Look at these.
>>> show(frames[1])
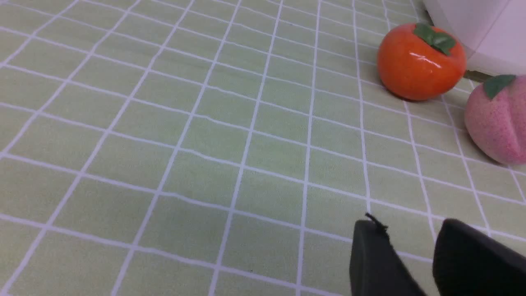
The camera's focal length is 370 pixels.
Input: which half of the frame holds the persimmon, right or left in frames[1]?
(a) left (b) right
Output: b
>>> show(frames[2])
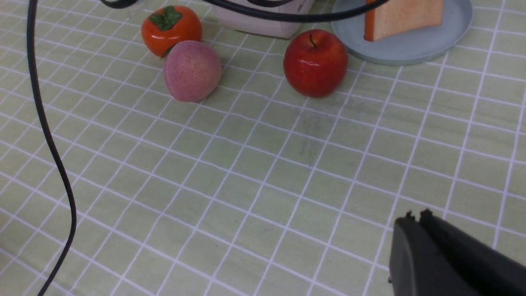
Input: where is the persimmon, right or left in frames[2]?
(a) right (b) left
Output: b
